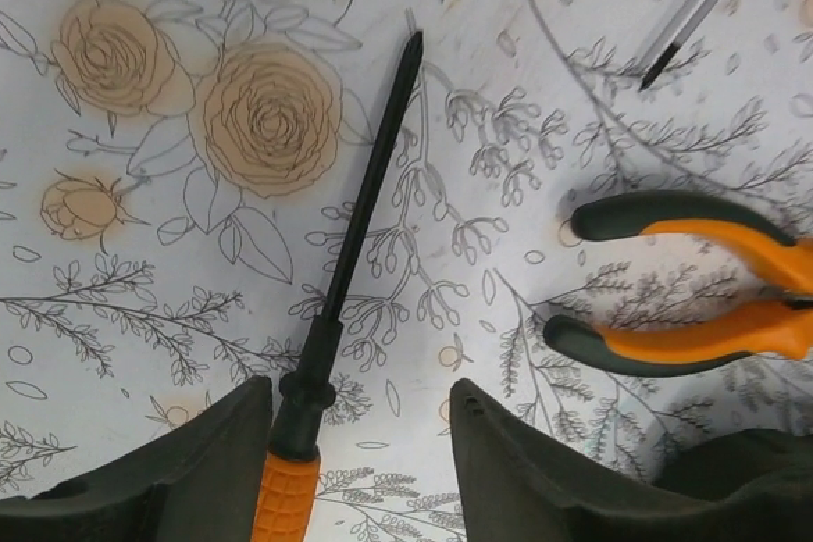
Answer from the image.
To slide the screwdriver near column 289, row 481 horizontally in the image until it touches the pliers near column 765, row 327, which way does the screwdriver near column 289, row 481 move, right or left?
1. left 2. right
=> 2.
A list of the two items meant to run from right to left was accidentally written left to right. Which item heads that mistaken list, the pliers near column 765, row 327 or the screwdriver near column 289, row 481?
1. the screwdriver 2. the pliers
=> 1.
